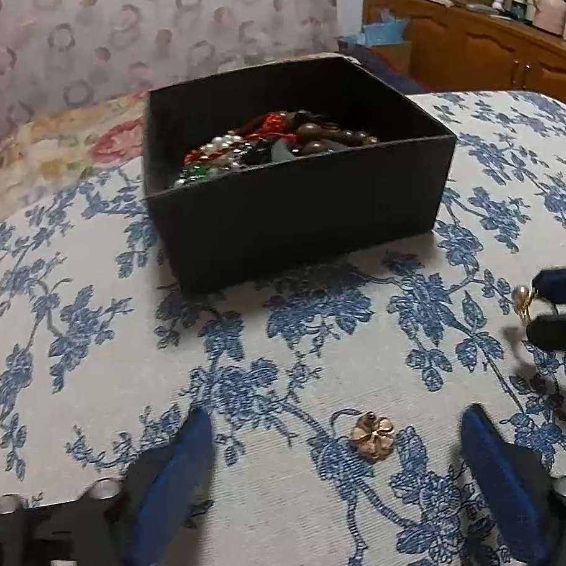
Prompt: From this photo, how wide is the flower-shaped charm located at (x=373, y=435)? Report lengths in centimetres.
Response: 1.5 centimetres

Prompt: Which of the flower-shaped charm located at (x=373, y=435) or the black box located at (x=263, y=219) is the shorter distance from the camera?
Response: the flower-shaped charm

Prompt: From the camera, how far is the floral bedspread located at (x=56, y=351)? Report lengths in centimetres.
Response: 14.0 centimetres

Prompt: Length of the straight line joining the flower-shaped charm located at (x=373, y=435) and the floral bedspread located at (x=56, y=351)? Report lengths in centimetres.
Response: 14.4 centimetres

